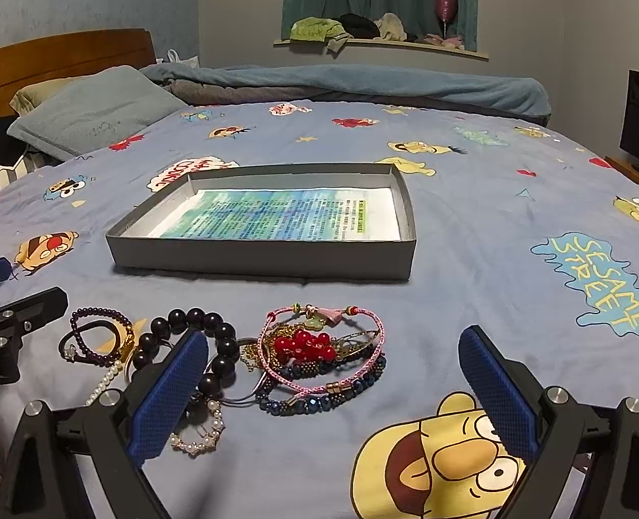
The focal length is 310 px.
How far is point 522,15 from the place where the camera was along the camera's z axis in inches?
55.50

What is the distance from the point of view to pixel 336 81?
1088 millimetres

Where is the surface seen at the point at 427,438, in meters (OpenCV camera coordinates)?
(0.055, 0.094, 0.137)

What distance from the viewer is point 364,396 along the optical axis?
162 mm

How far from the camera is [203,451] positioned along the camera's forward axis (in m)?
0.139

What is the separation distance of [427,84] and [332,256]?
3.659ft

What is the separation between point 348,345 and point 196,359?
4.14 inches

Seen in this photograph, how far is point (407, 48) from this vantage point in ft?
6.011

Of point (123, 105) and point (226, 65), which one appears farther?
point (226, 65)

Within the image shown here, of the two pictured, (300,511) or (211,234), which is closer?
(300,511)

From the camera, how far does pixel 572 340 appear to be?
0.171m

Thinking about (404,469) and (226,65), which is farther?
(226,65)

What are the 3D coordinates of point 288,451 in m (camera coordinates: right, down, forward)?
(-0.016, 0.099, 0.140)

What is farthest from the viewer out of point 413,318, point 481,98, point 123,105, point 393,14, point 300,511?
point 393,14

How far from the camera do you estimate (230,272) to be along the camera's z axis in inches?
10.18

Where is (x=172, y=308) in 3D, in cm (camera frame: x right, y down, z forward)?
(-11.7, 4.0, 22.8)

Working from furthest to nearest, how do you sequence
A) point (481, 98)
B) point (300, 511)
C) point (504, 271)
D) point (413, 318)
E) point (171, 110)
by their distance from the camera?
point (171, 110)
point (481, 98)
point (504, 271)
point (413, 318)
point (300, 511)

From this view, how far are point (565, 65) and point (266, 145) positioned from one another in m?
2.481

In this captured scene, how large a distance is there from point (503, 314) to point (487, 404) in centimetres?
14.2

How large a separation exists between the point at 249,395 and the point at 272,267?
0.110 m

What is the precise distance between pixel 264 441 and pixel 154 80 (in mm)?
1595

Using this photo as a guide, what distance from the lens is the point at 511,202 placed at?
0.360 meters

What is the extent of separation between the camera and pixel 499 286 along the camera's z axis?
226 mm
